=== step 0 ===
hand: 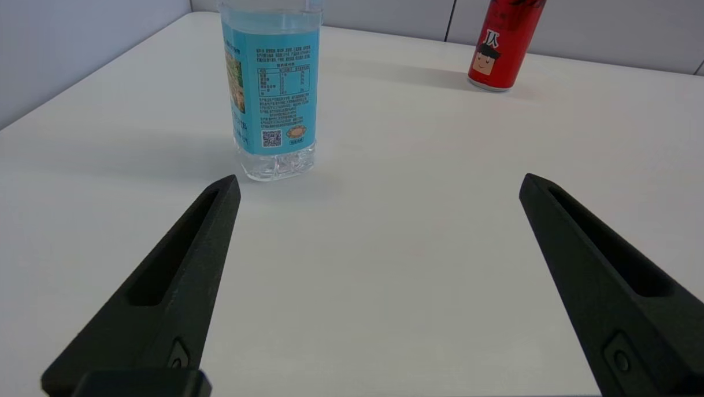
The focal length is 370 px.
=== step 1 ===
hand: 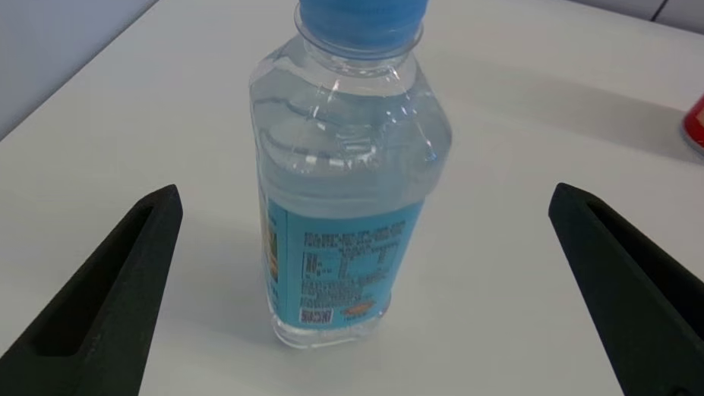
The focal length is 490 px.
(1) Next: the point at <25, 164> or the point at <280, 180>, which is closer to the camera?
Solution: point at <280, 180>
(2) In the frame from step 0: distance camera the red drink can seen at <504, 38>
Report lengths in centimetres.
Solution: 41.5
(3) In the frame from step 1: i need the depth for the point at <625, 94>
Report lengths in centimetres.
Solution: 38.3
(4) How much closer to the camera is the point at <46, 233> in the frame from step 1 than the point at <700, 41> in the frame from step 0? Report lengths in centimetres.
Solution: 30.5
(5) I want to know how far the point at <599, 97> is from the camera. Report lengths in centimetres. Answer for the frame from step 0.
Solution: 47.2
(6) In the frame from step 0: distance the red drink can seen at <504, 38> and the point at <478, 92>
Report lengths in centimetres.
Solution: 6.4
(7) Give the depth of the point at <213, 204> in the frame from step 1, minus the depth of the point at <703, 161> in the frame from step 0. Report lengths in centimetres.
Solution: -9.3
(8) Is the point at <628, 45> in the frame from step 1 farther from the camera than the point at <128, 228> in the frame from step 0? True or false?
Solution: true
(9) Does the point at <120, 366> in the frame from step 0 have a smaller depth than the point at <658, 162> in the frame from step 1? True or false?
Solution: true
